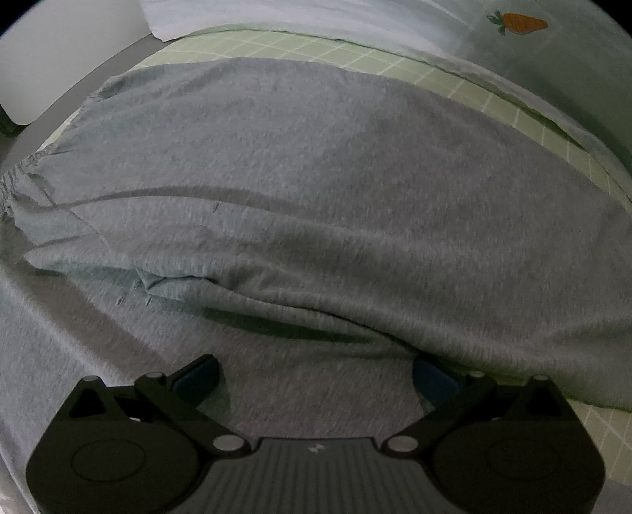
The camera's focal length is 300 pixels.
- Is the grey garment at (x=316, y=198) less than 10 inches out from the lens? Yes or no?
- Yes.
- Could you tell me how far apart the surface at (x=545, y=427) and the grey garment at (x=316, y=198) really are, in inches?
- Approx. 5.9 inches.
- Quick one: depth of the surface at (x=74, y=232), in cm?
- Approx. 16.0 centimeters.
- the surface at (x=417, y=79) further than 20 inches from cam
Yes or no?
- No.
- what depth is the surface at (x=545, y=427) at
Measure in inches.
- Approx. 2.0 inches.
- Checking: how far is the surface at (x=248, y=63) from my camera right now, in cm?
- Approx. 23.3 centimeters.
